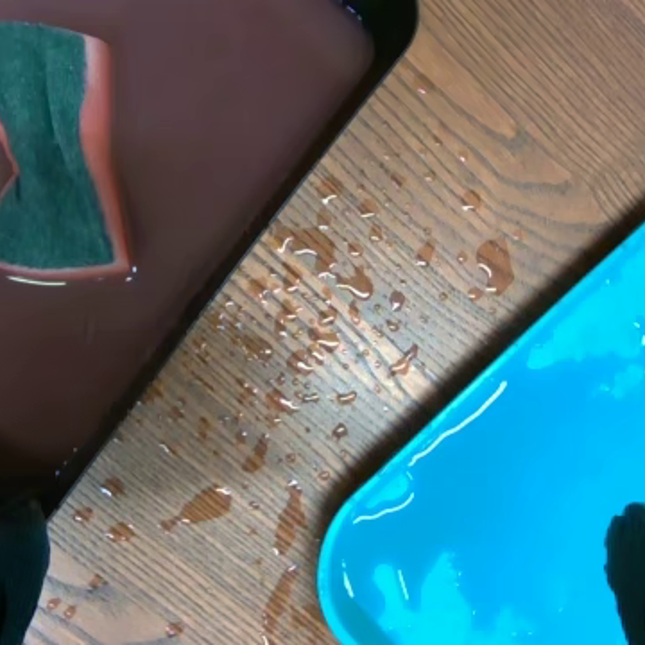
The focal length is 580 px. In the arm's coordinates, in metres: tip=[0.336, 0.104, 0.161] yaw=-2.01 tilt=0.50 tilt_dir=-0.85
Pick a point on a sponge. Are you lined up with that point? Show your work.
Sponge: pixel (34, 65)
Spot straight below the gripper: (247, 398)
Error right in the image ~ -0.080 m
Error up in the image ~ 0.126 m
Image right, in the arm's axes = (cos(yaw), sin(yaw)) = (cos(-2.01), sin(-2.01)) = (-0.425, -0.905)
Image up, in the arm's axes = (-sin(yaw), cos(yaw)) = (0.905, -0.425)
Move = error right * image right + error up * image up = -0.080 * (-0.425, -0.905) + 0.126 * (0.905, -0.425) = (0.148, 0.019) m
Target = tip + move = (0.336, 0.104) + (0.148, 0.019) = (0.484, 0.123) m
Length of the move = sqrt(0.148**2 + 0.019**2) = 0.149 m
Lined up (within 0.02 m)? 0.149 >= 0.02, so no
